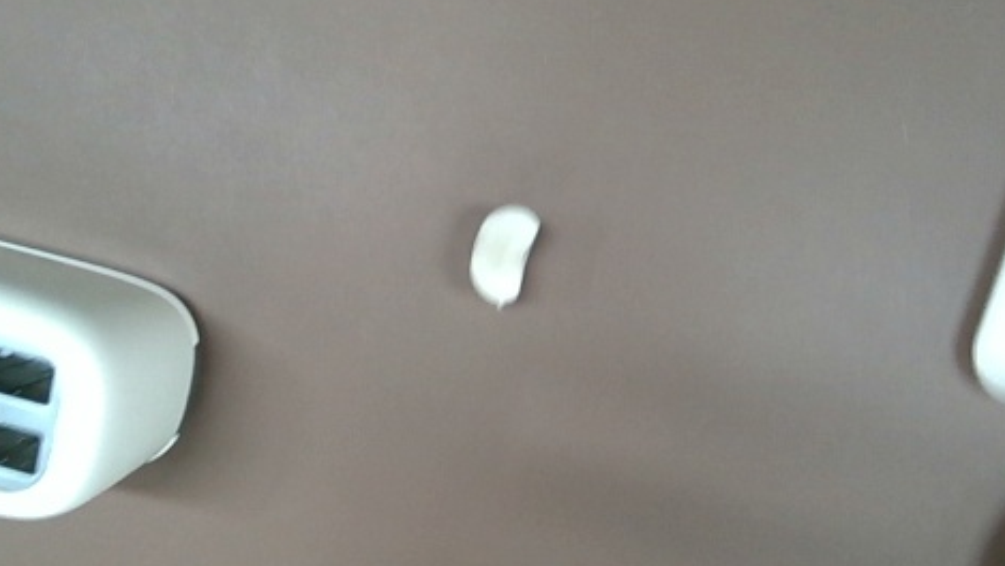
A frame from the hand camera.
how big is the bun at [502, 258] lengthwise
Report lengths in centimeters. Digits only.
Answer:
7.3
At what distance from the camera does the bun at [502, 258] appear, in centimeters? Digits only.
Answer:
58.4
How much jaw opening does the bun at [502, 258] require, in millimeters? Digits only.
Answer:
41
